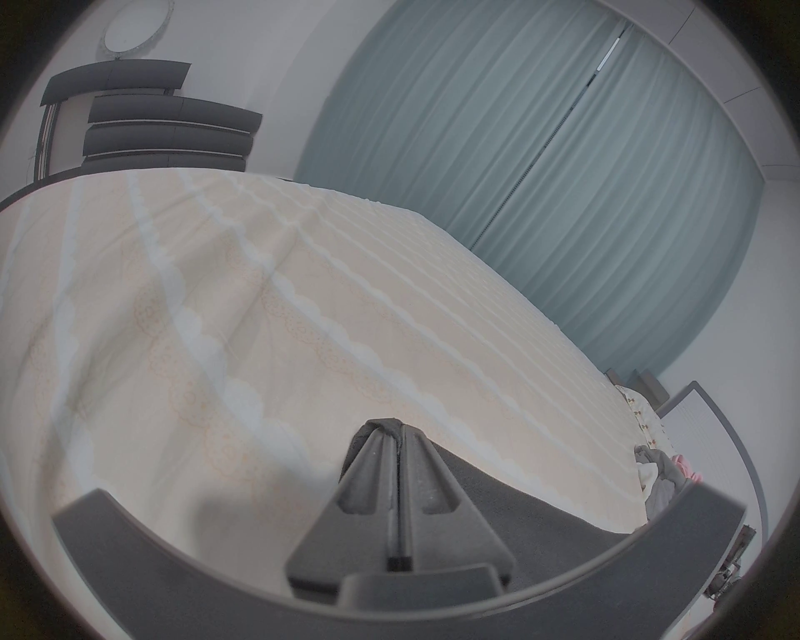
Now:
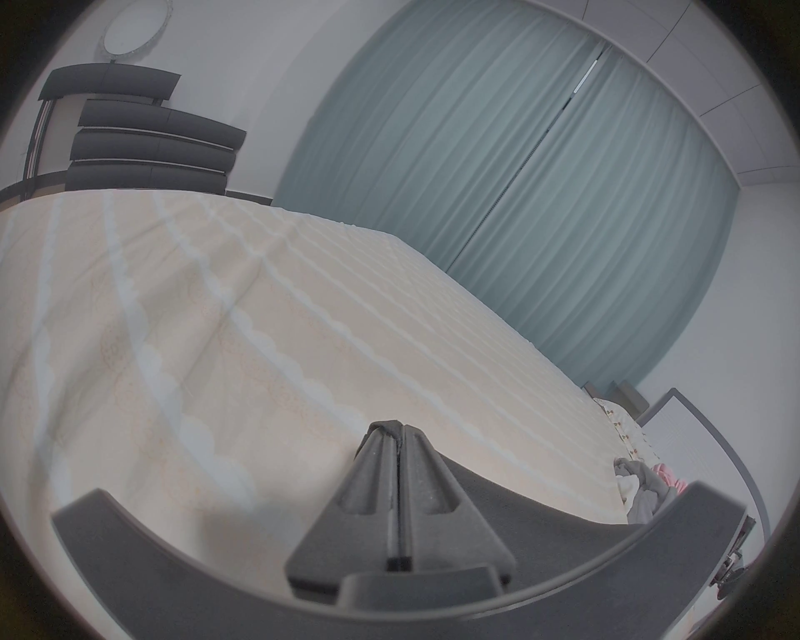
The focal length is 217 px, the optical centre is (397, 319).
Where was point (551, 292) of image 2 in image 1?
[576, 274]
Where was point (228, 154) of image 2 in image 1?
[245, 138]
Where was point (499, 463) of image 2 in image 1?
[535, 435]
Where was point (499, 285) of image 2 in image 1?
[524, 265]
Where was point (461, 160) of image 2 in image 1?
[485, 136]
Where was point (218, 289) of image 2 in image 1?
[257, 255]
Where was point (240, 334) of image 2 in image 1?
[283, 297]
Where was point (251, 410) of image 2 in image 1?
[301, 371]
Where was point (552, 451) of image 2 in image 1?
[580, 429]
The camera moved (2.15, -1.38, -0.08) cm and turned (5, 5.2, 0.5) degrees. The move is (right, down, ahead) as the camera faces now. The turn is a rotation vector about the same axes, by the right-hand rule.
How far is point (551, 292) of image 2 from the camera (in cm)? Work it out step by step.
In image 1: (576, 274)
Lens distortion: too large to triangulate
Estimated depth ~ 116.0 cm
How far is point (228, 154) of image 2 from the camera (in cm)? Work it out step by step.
In image 1: (245, 138)
Lens distortion: too large to triangulate
Estimated depth ~ 107.3 cm
